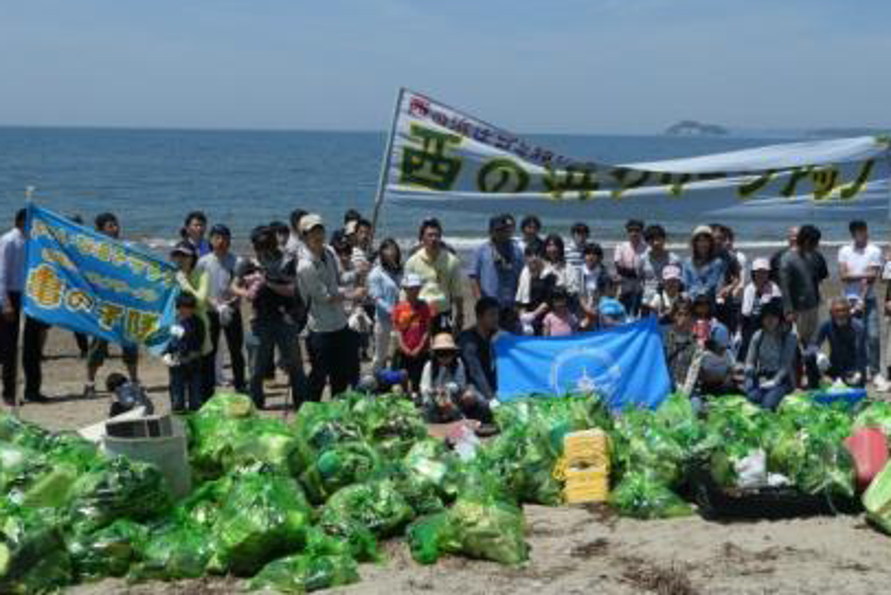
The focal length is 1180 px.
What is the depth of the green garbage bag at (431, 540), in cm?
652.1
